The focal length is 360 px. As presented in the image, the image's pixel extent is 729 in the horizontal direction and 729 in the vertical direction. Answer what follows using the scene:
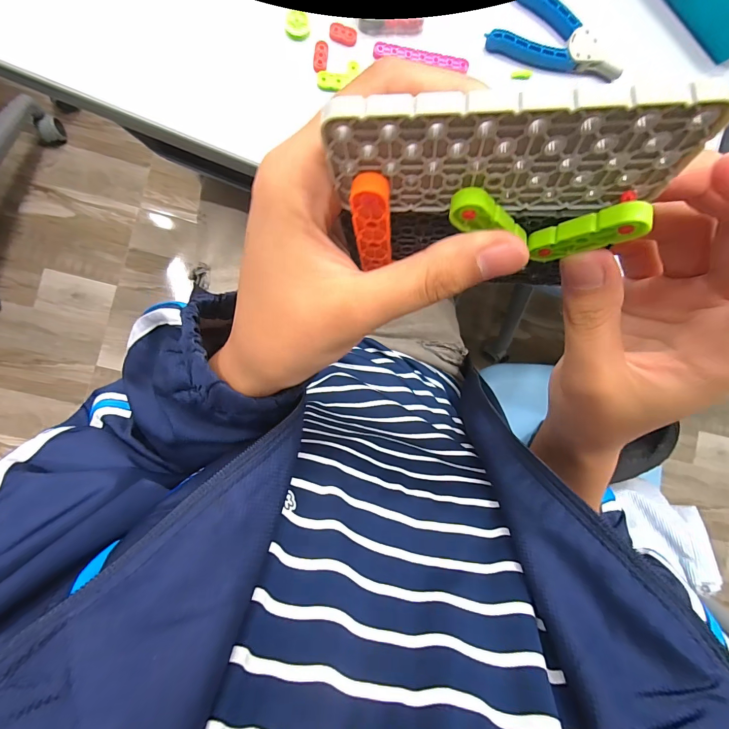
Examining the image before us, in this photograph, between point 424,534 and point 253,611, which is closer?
point 253,611

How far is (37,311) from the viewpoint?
83.7 centimetres

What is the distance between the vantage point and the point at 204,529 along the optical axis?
5.34 inches

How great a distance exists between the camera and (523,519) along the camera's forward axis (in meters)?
0.186

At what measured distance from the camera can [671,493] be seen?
105.8cm

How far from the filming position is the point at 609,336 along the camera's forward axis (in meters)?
0.141

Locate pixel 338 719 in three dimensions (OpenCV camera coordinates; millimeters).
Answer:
(-9, 122, 124)

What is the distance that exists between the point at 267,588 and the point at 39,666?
69mm

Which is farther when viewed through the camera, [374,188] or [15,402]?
[15,402]

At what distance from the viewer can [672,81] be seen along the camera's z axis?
0.391 meters

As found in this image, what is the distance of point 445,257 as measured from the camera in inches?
4.61

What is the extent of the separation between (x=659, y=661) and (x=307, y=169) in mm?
220

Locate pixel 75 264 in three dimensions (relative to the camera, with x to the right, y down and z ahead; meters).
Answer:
(-0.658, -0.227, 0.824)

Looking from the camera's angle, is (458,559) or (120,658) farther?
(458,559)

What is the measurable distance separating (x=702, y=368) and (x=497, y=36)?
350mm

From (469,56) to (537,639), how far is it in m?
0.436

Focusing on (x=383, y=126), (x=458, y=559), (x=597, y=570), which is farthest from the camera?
(x=458, y=559)

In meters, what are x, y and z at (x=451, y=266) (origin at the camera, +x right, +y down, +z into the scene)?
(0.028, -0.032, 0.117)

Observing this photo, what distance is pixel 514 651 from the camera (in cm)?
15.1

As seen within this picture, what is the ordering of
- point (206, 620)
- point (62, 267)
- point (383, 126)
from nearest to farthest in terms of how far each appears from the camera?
1. point (383, 126)
2. point (206, 620)
3. point (62, 267)

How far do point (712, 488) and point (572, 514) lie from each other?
1.294 meters

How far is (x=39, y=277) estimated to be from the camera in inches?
33.41

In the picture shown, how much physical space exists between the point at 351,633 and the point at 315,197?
16.7cm
